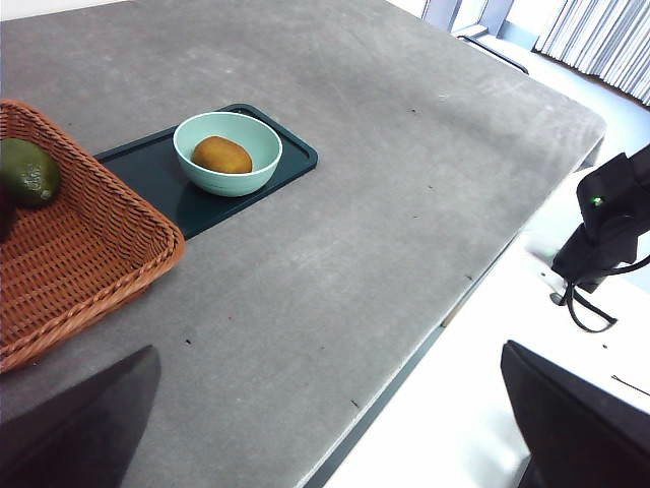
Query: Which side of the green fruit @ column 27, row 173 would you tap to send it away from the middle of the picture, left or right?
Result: right
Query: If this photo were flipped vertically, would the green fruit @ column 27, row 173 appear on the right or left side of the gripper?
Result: left
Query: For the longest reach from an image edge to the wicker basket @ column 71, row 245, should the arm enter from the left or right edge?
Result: right
